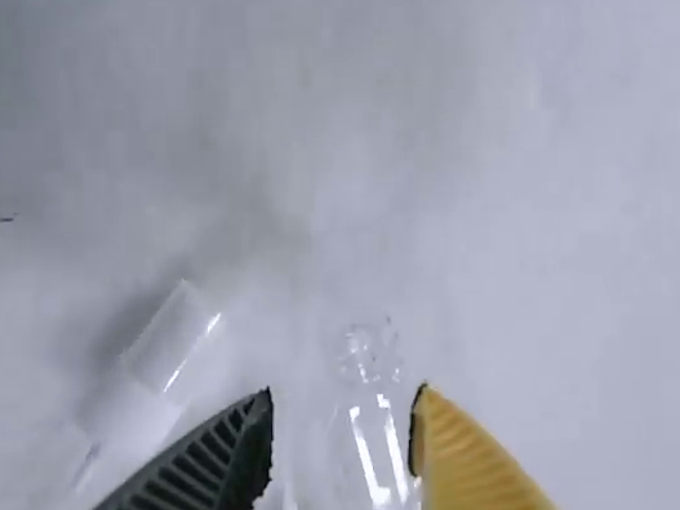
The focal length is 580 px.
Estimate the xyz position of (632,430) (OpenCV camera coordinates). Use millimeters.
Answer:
(100, 60, 204)

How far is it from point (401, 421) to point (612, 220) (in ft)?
0.293

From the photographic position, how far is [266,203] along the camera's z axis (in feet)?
0.507

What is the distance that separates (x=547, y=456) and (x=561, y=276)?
6.2cm

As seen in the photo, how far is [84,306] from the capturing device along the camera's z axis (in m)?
0.148

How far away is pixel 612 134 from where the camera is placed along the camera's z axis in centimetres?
17.8

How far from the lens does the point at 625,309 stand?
0.192 m

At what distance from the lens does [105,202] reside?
14.4 cm

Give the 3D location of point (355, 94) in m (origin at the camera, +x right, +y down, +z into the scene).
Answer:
(0.004, -0.042, 0.155)

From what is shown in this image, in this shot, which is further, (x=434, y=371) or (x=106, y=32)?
(x=434, y=371)

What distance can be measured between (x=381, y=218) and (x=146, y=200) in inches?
2.49

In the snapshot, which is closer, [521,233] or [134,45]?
[134,45]

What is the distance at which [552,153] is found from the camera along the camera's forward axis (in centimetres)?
17.4

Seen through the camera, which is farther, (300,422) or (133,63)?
(300,422)

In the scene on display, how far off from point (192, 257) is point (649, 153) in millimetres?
139

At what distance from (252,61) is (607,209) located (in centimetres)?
11.5

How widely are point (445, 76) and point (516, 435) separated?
0.377 feet

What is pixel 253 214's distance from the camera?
154 millimetres

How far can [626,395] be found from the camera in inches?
7.86

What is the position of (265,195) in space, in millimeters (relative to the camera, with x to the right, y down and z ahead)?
(-20, -16, 154)

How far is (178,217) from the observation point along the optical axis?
0.490 ft
